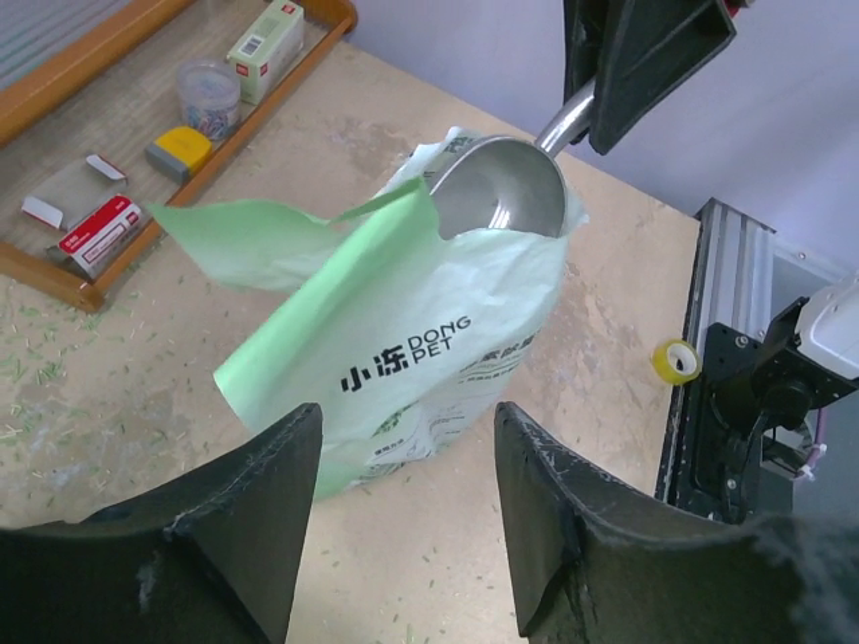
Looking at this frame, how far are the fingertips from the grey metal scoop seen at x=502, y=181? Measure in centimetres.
17.2
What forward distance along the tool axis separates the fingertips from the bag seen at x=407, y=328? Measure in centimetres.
7.4
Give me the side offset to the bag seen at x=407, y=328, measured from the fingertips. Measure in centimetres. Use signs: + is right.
-0.4
